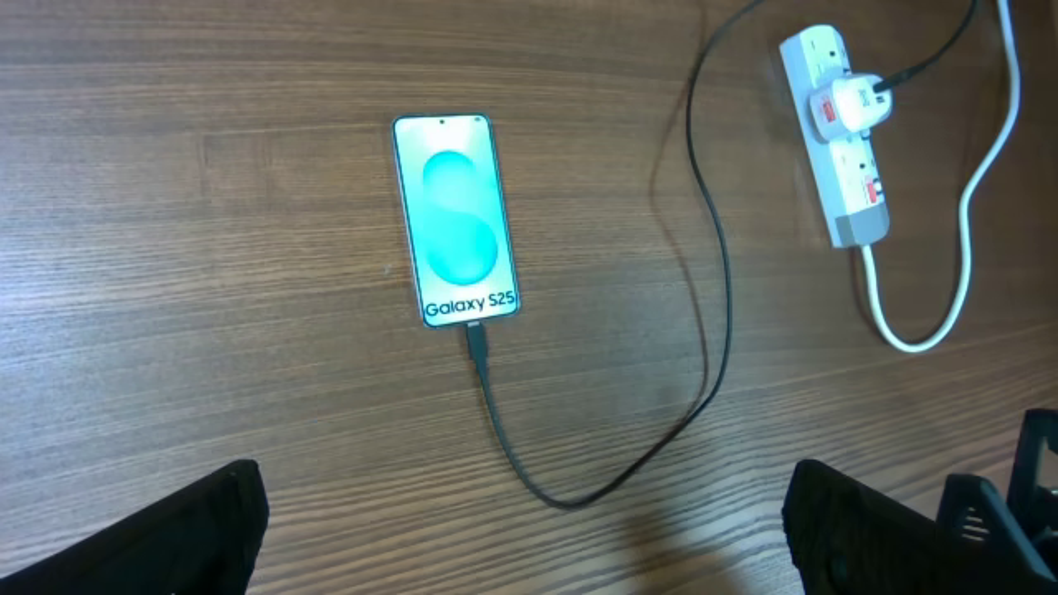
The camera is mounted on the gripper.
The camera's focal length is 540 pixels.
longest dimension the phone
roughly 14.4 cm
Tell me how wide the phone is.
roughly 6.9 cm
